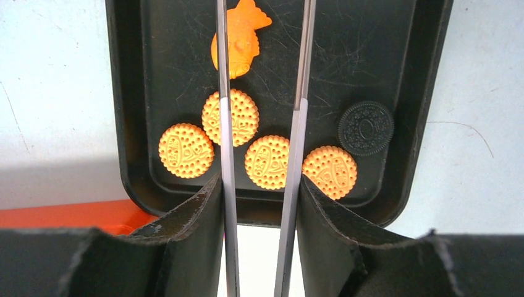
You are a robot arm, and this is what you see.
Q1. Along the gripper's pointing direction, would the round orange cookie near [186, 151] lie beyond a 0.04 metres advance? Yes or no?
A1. yes

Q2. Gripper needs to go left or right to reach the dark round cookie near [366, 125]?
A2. Looks like right.

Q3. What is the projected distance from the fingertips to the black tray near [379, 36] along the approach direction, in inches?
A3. Estimated 4.6 inches.

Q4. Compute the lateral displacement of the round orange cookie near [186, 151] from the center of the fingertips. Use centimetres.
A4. Looks like 6.5 centimetres to the left.

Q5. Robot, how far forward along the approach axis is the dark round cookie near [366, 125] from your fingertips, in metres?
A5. The dark round cookie near [366, 125] is 0.067 metres ahead.

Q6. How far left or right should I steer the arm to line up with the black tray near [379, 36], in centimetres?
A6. Just about 9.1 centimetres to the right.

